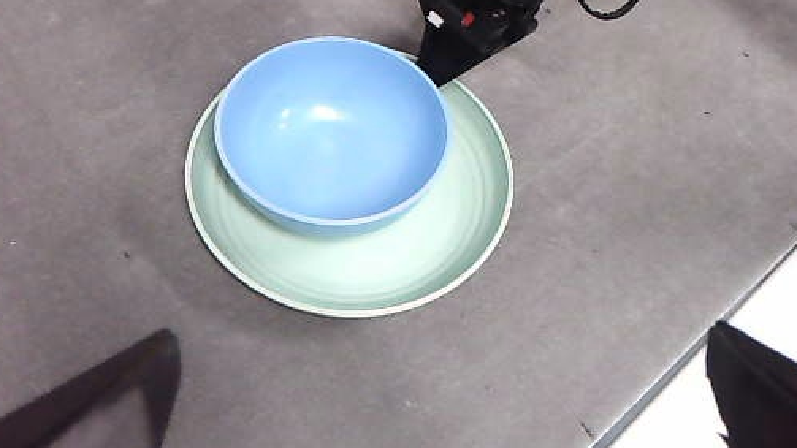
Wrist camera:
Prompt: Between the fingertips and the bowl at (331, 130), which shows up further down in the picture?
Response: The fingertips.

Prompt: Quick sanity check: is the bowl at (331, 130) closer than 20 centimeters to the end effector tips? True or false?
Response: False.

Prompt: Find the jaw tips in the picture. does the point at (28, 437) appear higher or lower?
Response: Lower.

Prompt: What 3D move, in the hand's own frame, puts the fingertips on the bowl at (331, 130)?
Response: 7.8 centimeters left, then 7.1 centimeters down, then 35.8 centimeters forward.

